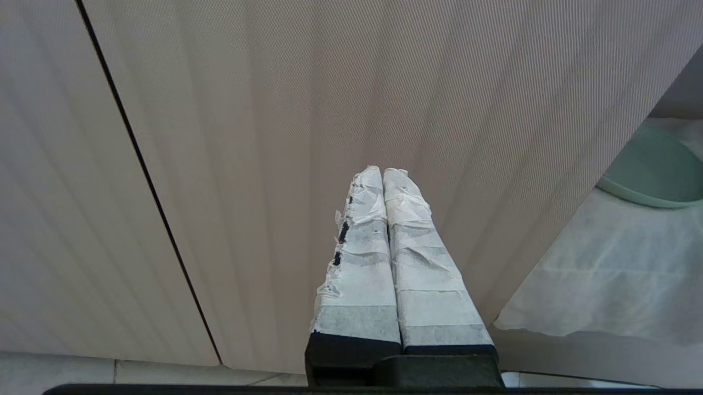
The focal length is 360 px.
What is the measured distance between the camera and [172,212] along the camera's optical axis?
1.109 feet

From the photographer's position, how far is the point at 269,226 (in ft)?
1.15

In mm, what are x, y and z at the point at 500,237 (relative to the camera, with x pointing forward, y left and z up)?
(366, -152, -37)

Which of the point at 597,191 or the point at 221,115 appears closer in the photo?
the point at 221,115

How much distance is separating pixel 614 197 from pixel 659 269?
0.11m

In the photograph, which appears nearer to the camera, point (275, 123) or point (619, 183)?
point (275, 123)

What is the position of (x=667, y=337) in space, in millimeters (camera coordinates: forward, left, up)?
(495, -441, -189)

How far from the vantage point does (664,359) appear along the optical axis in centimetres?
53.4

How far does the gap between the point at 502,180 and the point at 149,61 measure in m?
0.29

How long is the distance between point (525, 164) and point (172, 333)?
49.7 cm

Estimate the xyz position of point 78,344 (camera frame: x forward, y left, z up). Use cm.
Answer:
(54.5, 42.1, -21.9)

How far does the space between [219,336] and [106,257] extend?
0.19 metres

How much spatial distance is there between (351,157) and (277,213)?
9.4 centimetres

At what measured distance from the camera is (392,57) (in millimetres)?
243

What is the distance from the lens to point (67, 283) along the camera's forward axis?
42.4 cm

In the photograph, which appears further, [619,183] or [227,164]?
[619,183]

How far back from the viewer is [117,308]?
45.7 centimetres

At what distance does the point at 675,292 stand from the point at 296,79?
0.53m

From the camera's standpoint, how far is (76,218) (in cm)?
34.7

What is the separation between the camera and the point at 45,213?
1.128 ft

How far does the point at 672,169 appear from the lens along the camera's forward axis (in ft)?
1.57
